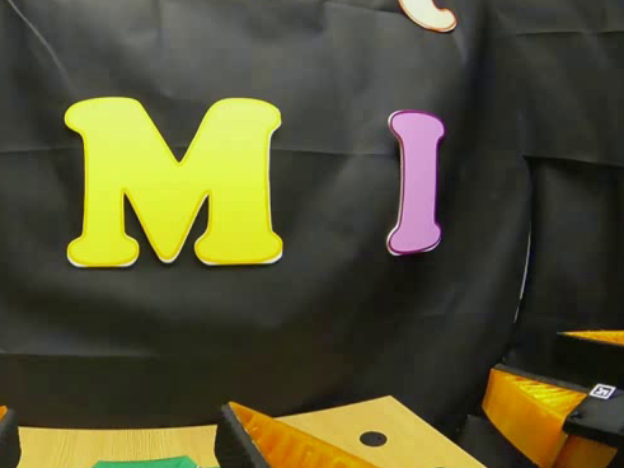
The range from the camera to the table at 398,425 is 72.0 cm.
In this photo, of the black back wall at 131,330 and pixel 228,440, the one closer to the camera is pixel 228,440.
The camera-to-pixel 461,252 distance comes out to 77.9 cm.
